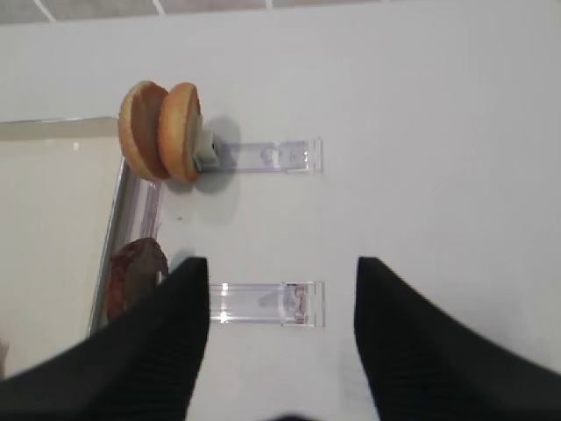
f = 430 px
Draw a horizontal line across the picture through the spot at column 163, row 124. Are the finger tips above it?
No.
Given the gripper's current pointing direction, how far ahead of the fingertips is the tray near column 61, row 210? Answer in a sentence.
Counting only the direction the gripper points, the tray near column 61, row 210 is ahead of the jaw tips by 30 centimetres.
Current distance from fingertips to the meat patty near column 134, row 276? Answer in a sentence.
Measured from the fingertips, the meat patty near column 134, row 276 is 23 centimetres away.
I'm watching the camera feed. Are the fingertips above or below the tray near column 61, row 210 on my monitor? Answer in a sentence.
The fingertips appear below the tray near column 61, row 210 in the frame.
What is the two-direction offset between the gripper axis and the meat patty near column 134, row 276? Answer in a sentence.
The alignment correction needed for the meat patty near column 134, row 276 in the tool frame is 11 centimetres to the left and 11 centimetres down.
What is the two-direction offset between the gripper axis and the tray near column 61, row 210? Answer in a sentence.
The in-plane displacement from the gripper axis to the tray near column 61, row 210 amounts to 22 centimetres to the left and 11 centimetres down.
